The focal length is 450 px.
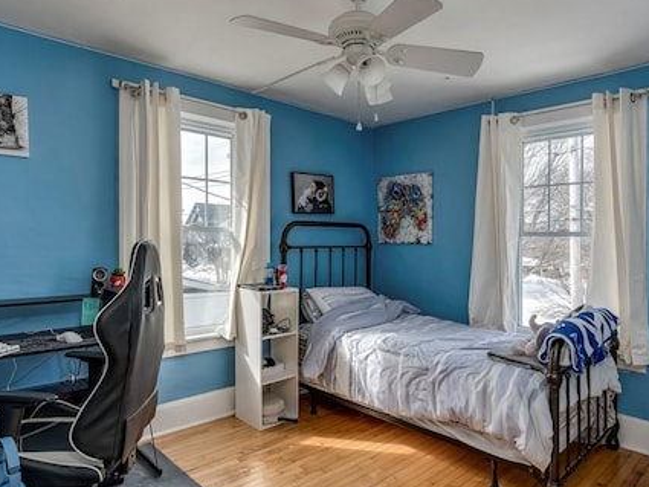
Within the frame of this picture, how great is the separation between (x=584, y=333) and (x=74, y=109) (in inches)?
123

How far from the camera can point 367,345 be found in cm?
307

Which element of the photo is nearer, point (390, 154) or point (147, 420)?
point (147, 420)

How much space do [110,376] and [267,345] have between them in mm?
2044

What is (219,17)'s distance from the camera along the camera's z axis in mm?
2409

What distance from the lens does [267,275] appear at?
355 centimetres

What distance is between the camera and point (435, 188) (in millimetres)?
4014

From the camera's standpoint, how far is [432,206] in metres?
4.04

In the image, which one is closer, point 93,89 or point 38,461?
point 38,461

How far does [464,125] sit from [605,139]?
47.6 inches

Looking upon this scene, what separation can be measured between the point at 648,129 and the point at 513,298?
1433 millimetres

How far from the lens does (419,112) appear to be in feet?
13.2

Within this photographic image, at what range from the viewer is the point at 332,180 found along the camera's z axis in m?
4.20

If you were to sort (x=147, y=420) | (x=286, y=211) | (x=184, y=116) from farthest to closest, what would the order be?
(x=286, y=211) > (x=184, y=116) > (x=147, y=420)

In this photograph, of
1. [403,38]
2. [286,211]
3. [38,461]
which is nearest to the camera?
[38,461]

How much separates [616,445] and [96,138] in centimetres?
380

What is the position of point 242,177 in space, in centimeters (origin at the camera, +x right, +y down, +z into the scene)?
(-60, -49, 345)

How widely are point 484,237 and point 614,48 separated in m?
1.51

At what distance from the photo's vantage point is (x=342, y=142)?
4312 millimetres

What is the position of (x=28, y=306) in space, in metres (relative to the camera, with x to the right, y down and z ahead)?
(-1.63, 0.35, 2.66)

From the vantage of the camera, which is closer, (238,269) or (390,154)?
(238,269)

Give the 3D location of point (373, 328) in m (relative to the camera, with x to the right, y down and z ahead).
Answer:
(0.37, 0.63, 3.34)

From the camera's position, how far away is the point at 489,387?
2321 millimetres
